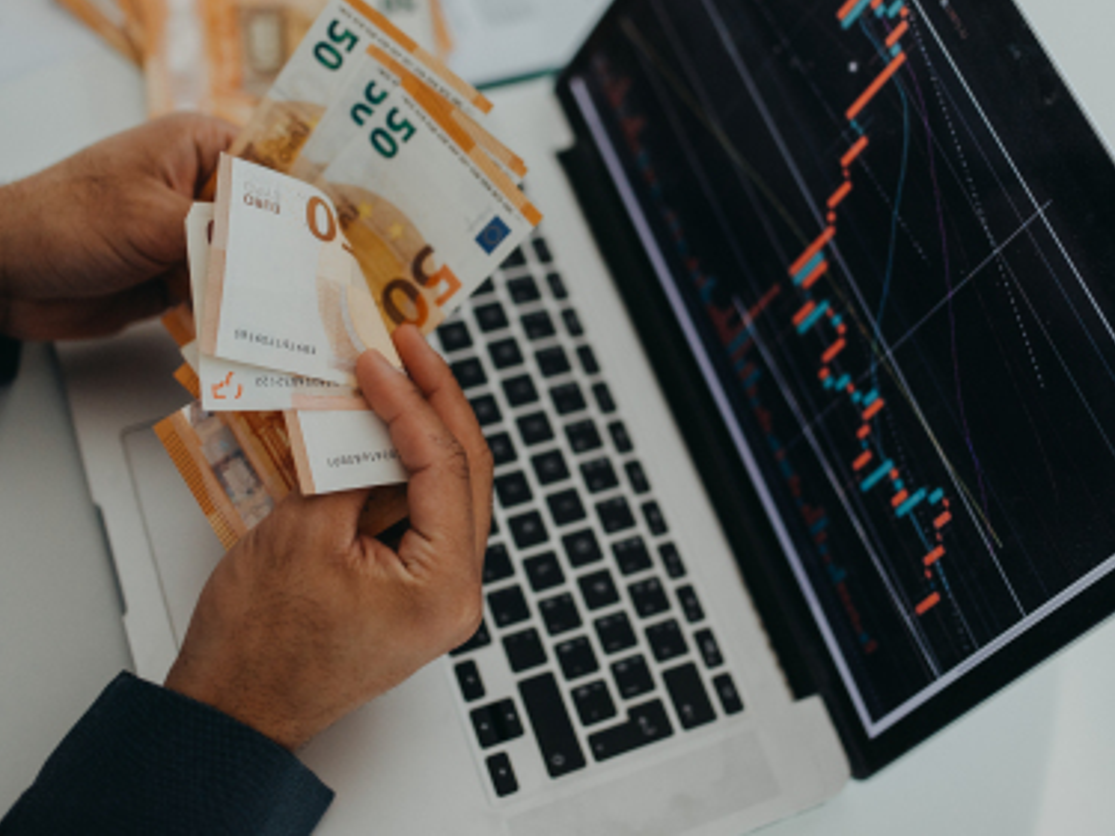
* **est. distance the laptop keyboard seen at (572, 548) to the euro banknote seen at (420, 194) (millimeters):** 142
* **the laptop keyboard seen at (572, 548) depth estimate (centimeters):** 60.5
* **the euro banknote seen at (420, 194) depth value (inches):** 22.4
